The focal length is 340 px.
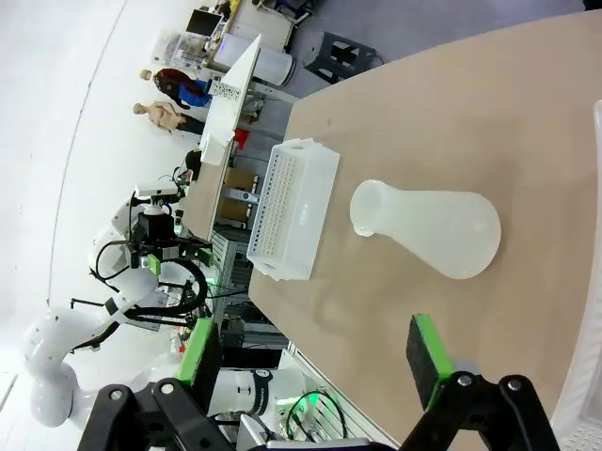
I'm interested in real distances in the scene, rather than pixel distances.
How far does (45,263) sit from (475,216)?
4.840 meters

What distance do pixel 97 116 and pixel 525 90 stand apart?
4701 mm

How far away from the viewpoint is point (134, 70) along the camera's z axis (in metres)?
3.872

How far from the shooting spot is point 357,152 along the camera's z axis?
0.629 m

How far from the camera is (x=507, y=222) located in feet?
1.107

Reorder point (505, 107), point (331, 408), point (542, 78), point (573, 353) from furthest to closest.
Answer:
point (331, 408), point (505, 107), point (542, 78), point (573, 353)

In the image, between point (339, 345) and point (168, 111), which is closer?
point (339, 345)

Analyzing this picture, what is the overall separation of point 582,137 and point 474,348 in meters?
0.264

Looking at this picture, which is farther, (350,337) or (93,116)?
(93,116)

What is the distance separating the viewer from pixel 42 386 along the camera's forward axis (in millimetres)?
523

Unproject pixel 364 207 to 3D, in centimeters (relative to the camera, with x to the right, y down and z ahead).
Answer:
(5.6, -2.1, 30.7)

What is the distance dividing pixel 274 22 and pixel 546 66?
12.374ft

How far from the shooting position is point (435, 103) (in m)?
0.469

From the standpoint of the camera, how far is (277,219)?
33.18 inches

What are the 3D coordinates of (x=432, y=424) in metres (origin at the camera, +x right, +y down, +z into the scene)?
(0.036, 0.055, 0.081)

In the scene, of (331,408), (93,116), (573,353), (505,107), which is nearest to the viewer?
(573,353)

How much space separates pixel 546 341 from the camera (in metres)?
0.266

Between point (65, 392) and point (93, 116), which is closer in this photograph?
point (65, 392)

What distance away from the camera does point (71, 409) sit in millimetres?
569

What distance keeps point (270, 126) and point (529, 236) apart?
3.643 m

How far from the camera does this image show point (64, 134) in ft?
11.568

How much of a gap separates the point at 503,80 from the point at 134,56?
4843 millimetres

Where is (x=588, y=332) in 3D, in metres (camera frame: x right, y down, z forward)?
(0.266, 0.095, 0.228)
